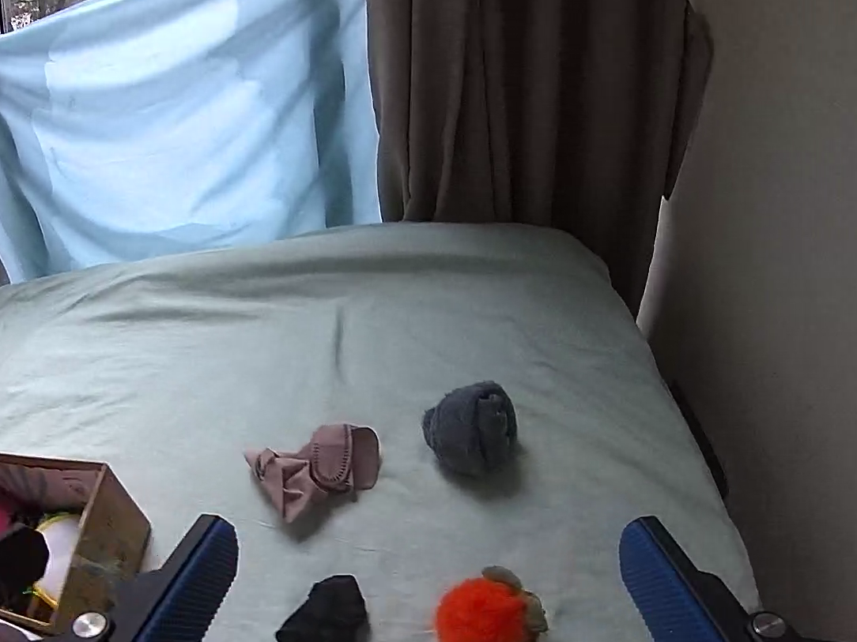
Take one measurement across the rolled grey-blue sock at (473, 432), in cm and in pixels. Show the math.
Actual size ~ 8.3 cm
Opposite edges: (450, 391), (497, 472)
Size in pixels = sqrt((497 - 450)**2 + (472 - 391)**2) = 94 px
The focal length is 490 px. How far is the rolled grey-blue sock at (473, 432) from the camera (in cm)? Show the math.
Depth = focal length * actual size / size in pixels = 490 * 8.3 / 94 = 43.3 cm
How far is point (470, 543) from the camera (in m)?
0.388
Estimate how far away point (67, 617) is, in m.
0.254
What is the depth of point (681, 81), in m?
0.572
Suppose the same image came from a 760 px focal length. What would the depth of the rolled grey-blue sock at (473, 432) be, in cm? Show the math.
Depth = focal length * actual size / size in pixels = 760 * 8.3 / 94 = 67.1 cm
